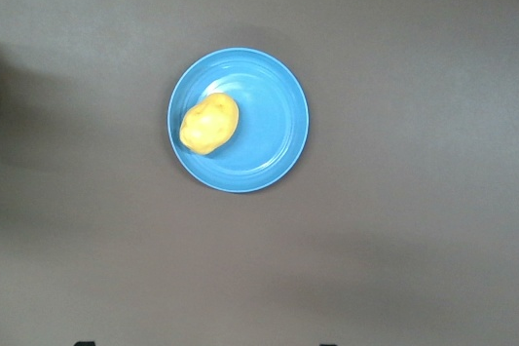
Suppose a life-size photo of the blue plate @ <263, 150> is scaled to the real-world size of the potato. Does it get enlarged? no
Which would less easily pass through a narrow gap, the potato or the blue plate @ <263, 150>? the blue plate
